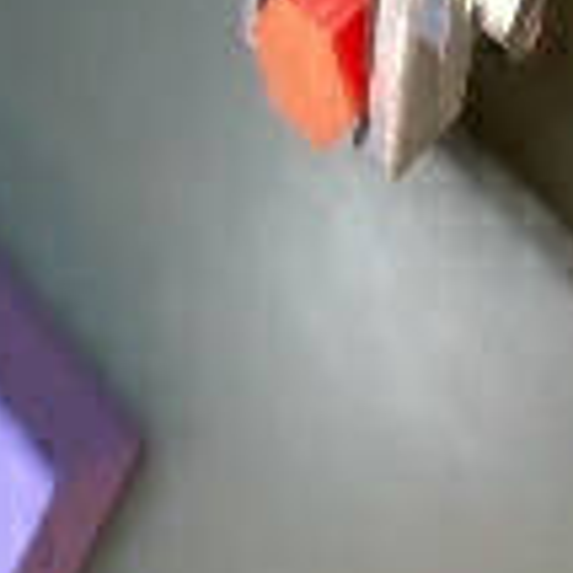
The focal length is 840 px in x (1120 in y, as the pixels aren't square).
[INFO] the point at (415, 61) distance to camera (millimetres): 128
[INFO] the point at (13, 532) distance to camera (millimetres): 240
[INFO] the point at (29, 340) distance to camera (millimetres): 278
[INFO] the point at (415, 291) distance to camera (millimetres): 253
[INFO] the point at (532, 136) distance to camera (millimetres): 233
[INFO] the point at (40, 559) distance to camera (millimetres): 253
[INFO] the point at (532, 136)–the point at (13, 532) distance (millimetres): 168
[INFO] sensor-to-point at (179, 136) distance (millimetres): 278
